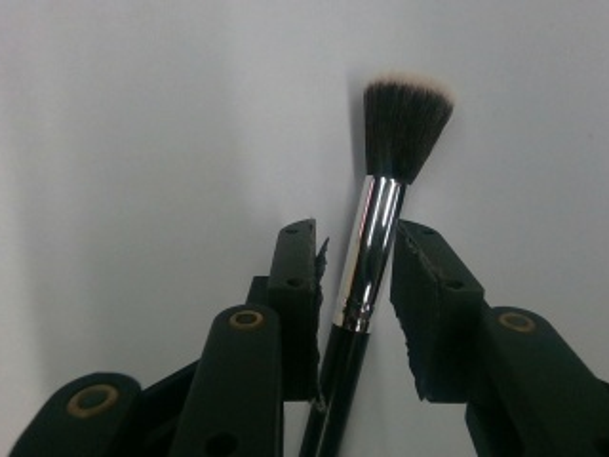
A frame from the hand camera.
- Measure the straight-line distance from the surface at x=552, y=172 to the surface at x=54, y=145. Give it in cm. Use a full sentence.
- Going straight from the surface at x=552, y=172 to the surface at x=54, y=145 covers 16.1 cm.
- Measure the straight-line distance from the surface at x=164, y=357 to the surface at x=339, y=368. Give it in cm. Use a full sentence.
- Going straight from the surface at x=164, y=357 to the surface at x=339, y=368 covers 5.9 cm.
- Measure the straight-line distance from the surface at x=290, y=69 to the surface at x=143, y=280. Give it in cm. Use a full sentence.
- Going straight from the surface at x=290, y=69 to the surface at x=143, y=280 covers 8.3 cm.
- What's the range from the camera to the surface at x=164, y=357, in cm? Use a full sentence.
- The distance between the lens and the surface at x=164, y=357 is 13.5 cm.
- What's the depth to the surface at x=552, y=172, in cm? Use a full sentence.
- Relative to the camera, the surface at x=552, y=172 sits at a depth of 12.8 cm.
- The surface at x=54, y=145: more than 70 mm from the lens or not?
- Yes.
